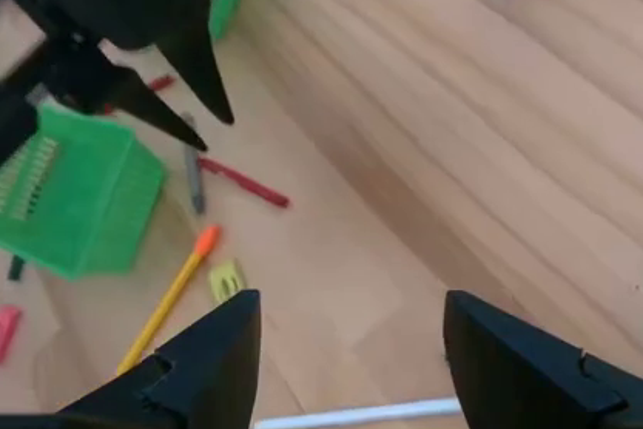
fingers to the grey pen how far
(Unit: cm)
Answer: approximately 29.8 centimetres
